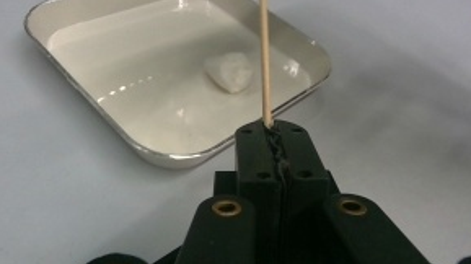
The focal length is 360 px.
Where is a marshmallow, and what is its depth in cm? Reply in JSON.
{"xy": [230, 74], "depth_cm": 22.5}
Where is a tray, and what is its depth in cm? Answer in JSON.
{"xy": [75, 5], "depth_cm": 23.1}
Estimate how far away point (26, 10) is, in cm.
24.0
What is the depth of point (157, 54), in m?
0.232
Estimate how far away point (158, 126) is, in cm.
19.3
